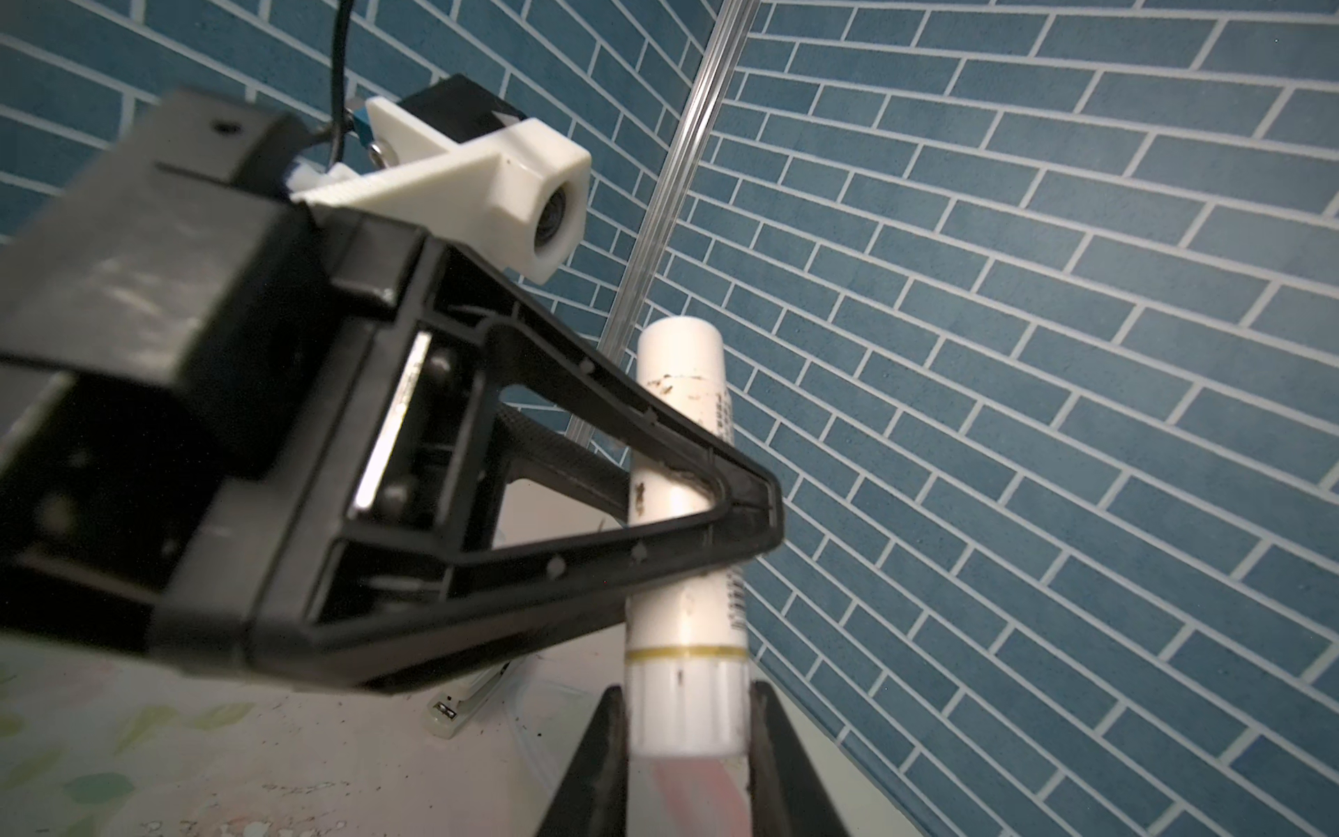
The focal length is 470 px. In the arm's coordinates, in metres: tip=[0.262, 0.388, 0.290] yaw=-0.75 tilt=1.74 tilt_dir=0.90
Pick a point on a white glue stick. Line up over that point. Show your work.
White glue stick: at (685, 655)
Going straight down, the gripper lands at: (675, 708)
Error right in the image ≈ -0.005 m, ignoring height (the point only appears right of the landing spot because of the viewpoint)
Error up in the image ≈ -0.006 m, ignoring height (the point only appears above the landing spot because of the viewpoint)
Image right, in the arm's axes = (cos(yaw), sin(yaw)) = (cos(-0.75), sin(-0.75)) = (0.732, -0.682)
Image up, in the arm's axes = (-sin(yaw), cos(yaw)) = (0.682, 0.732)
Move = error right · image right + error up · image up = -0.005 · (0.732, -0.682) + (-0.006) · (0.682, 0.732) = (-0.008, -0.001) m
Target = tip + move = (0.262, 0.388) + (-0.008, -0.001) = (0.254, 0.387) m
Distance to move = √((-0.008)² + (-0.001)²) = 0.008 m
Lined up to begin with (within 0.02 m)? 0.008 < 0.02, so yes
